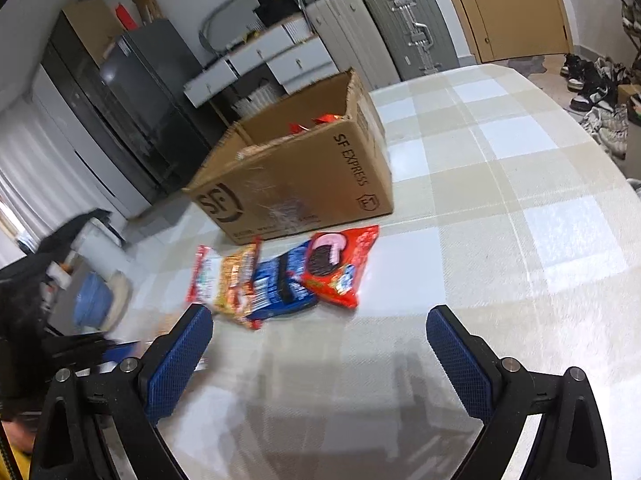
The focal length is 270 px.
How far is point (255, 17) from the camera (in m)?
1.51
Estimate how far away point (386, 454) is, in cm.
12.3
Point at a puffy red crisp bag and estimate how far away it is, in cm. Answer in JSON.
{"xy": [337, 257], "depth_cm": 22.4}
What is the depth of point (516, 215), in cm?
19.0
